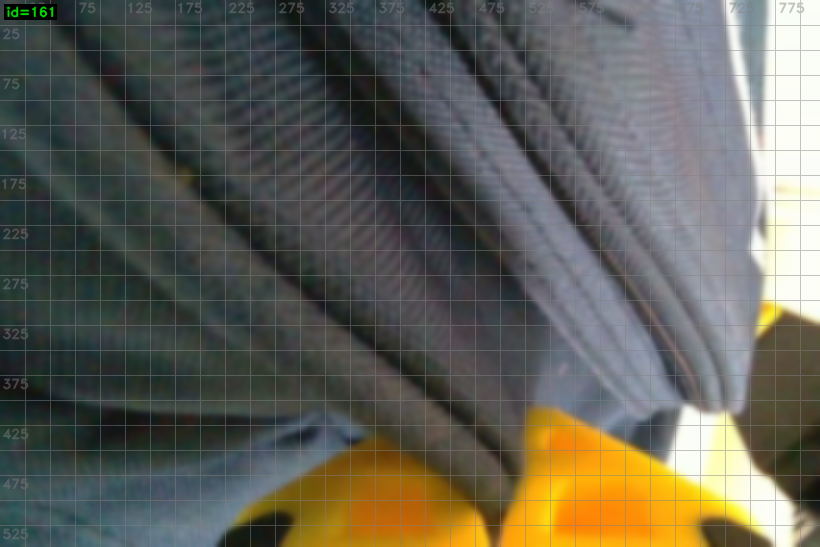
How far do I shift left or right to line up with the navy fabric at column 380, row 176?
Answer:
Left by 1.3 cm
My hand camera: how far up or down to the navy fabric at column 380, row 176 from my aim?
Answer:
Up by 4.6 cm
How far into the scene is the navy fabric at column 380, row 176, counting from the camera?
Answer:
6.7 cm
